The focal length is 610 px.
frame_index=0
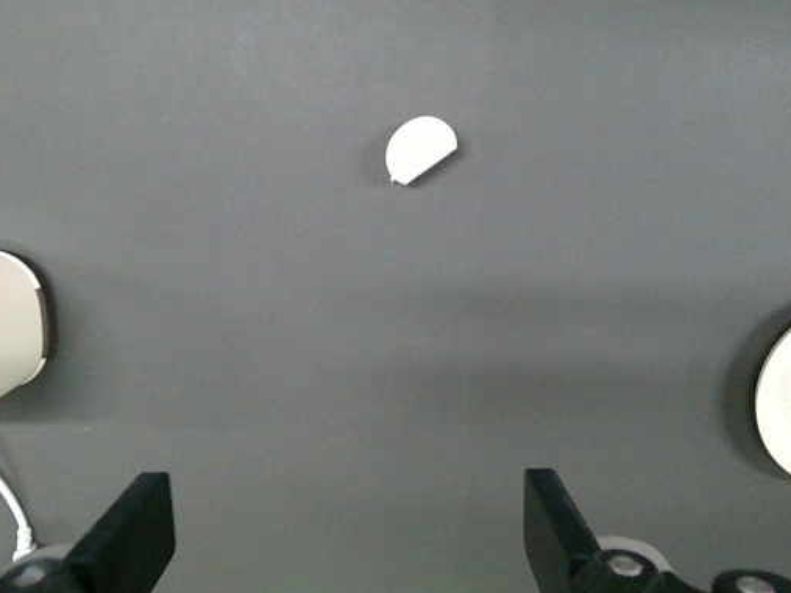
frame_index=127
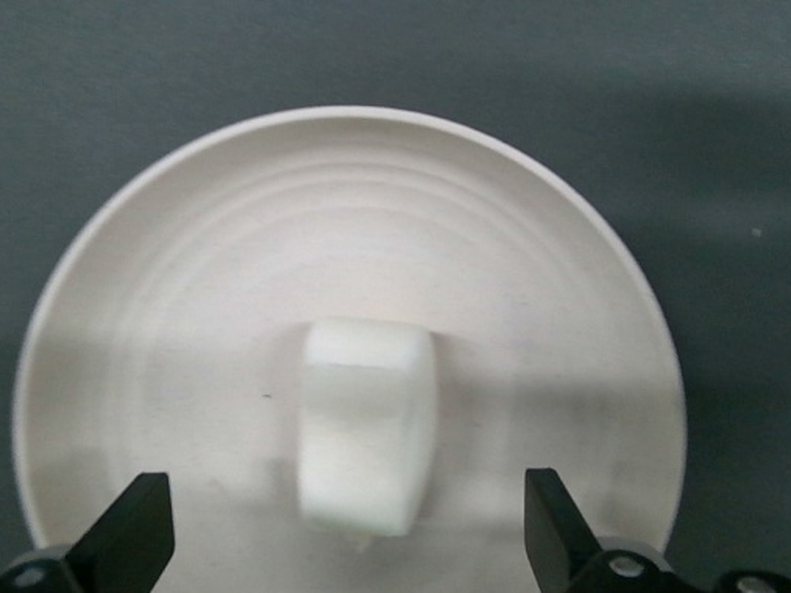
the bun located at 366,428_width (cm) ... 5
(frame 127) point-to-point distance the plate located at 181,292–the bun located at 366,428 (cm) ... 7
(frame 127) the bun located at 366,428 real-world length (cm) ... 7
